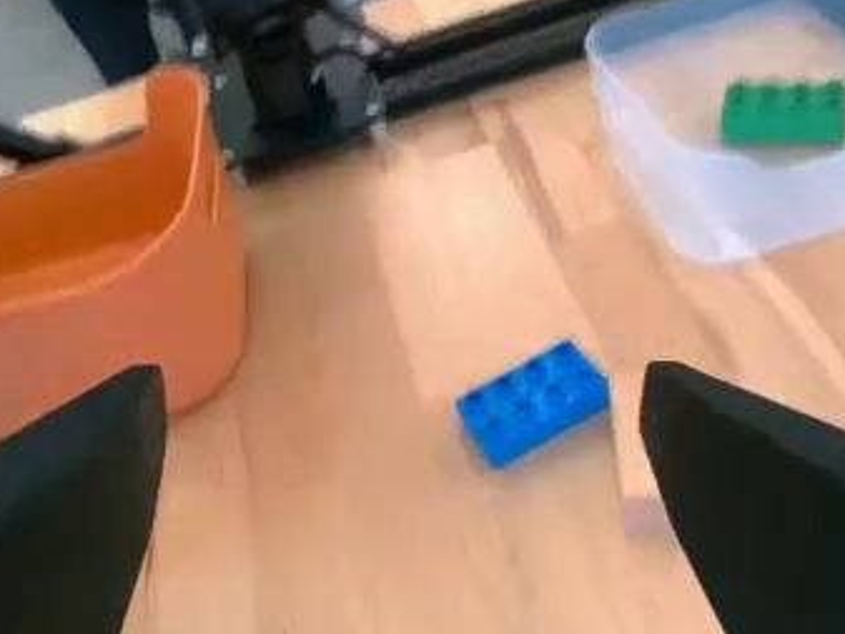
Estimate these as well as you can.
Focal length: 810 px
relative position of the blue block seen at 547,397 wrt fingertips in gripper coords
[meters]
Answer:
0.083 metres right / 0.131 metres down / 0.221 metres forward
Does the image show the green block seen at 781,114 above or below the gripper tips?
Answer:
above
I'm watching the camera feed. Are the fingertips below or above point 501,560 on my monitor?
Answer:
above
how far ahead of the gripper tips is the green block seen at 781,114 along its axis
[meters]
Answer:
approximately 0.352 metres
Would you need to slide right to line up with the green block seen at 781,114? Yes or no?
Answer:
yes
